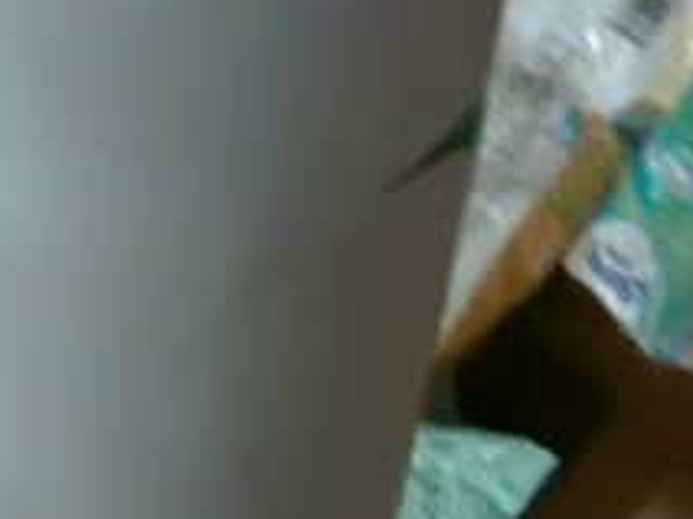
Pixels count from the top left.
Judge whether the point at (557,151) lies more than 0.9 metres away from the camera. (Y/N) N.
